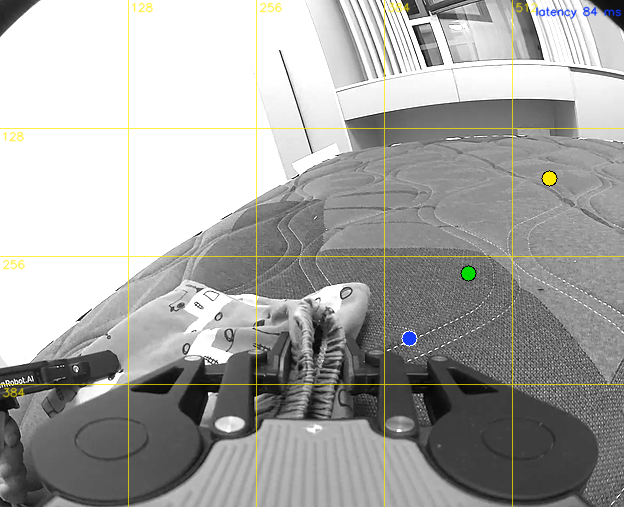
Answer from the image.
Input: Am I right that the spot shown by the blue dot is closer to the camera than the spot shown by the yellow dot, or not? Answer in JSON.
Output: {"answer": true}
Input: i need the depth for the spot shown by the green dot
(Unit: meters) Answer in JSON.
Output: {"answer_m": 0.24}
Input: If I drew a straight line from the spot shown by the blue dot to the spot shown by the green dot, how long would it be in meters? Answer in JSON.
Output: {"answer_m": 0.10}
